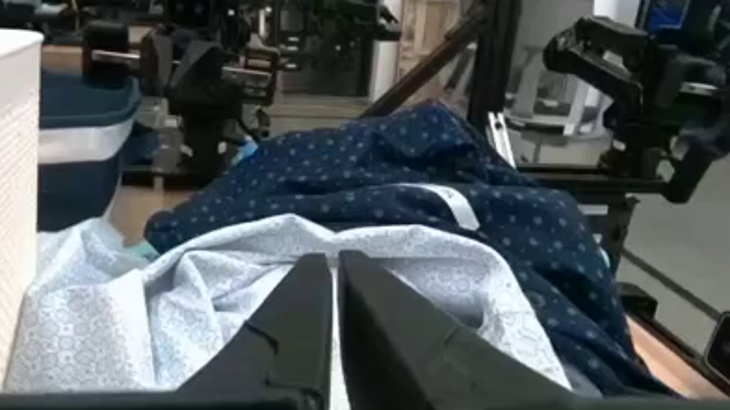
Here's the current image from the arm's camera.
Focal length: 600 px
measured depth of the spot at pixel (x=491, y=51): 0.770 meters.
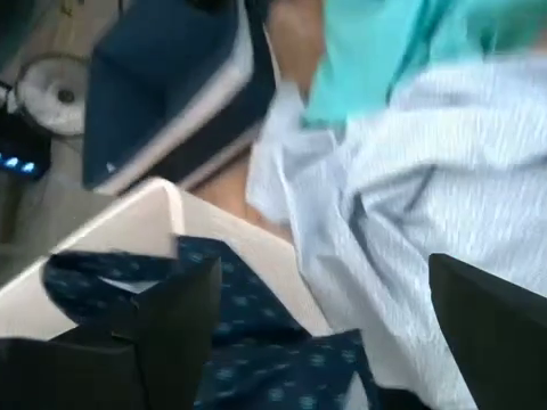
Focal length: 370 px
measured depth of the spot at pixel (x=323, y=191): 0.322 meters.
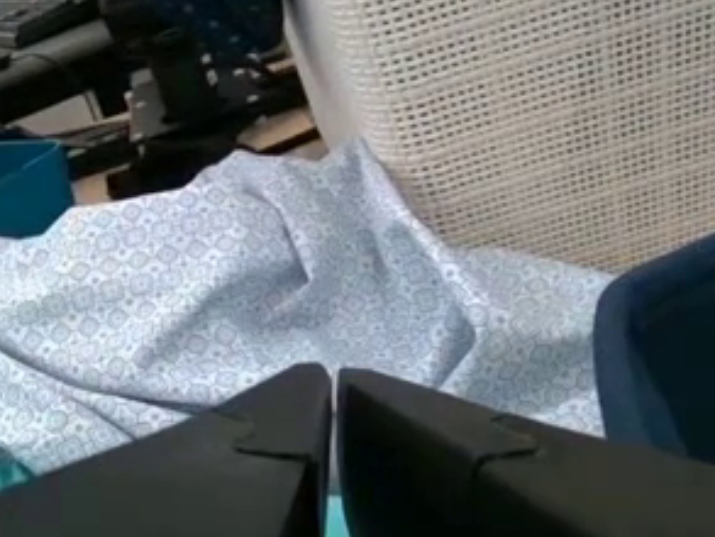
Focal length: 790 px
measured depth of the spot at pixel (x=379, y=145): 0.300 meters.
